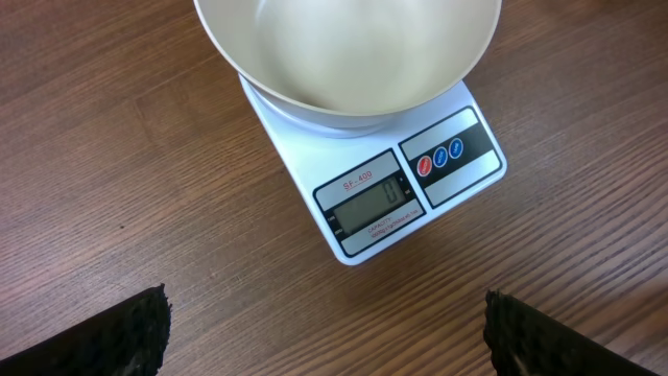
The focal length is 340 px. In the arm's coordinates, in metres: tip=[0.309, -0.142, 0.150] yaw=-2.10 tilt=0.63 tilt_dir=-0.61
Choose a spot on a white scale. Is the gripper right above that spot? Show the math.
White scale: at (381, 181)
Spot straight below the gripper: (320, 270)
Gap right in the picture ~ 0.043 m
Gap up in the picture ~ 0.065 m
Picture right, in the arm's axes = (cos(yaw), sin(yaw)) = (cos(-2.10), sin(-2.10)) = (-0.505, -0.863)
Picture up, in the arm's axes = (-sin(yaw), cos(yaw)) = (0.863, -0.505)
Move = gap right * picture right + gap up * picture up = 0.043 * (-0.505, -0.863) + 0.065 * (0.863, -0.505) = (0.034, -0.070) m
Goal = tip + move = (0.309, -0.142) + (0.034, -0.070) = (0.343, -0.212) m
Length of the move = sqrt(0.034**2 + (-0.070)**2) = 0.078 m
Lined up (within 0.02 m)? 0.078 >= 0.02, so no
